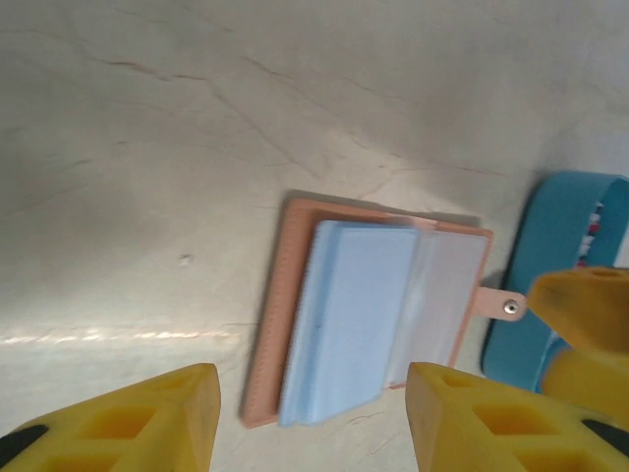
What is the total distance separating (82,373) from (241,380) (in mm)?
64

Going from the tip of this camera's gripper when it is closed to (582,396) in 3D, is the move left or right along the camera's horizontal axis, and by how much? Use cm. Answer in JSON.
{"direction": "right", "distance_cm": 6.2}

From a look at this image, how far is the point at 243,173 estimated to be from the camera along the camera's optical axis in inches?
5.56

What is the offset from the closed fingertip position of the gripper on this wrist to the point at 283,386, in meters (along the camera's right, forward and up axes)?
(-0.012, 0.082, -0.033)

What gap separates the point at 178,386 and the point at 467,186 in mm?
208

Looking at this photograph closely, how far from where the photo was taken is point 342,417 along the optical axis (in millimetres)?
220

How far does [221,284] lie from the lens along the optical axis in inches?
5.83

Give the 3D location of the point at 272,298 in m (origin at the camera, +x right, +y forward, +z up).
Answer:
(-0.015, 0.160, -0.025)

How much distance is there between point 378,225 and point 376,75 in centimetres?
6.6

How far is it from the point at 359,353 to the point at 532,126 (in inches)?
7.87

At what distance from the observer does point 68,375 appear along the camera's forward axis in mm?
123

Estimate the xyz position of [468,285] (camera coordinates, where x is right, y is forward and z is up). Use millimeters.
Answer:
(110, 266, -33)

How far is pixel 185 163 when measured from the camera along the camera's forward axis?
12.8 cm

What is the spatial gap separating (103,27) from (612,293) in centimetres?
20.2

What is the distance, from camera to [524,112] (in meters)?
0.252

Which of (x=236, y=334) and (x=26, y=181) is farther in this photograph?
(x=236, y=334)

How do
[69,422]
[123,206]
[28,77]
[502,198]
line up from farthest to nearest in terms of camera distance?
[502,198]
[123,206]
[28,77]
[69,422]

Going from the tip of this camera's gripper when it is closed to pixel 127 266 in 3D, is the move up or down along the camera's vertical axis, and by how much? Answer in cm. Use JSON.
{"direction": "up", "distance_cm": 2.6}

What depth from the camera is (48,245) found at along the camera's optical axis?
0.361ft

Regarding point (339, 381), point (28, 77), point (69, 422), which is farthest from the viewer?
point (339, 381)

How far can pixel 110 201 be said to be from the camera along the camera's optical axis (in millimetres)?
117

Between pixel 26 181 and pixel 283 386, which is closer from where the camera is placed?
pixel 26 181

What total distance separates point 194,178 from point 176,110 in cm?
2.2

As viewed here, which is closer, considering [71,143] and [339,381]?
[71,143]

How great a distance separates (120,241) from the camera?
12.2cm

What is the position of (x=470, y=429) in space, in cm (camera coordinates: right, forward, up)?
(2.6, 6.1, -3.1)

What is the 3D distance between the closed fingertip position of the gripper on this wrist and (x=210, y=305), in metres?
0.067
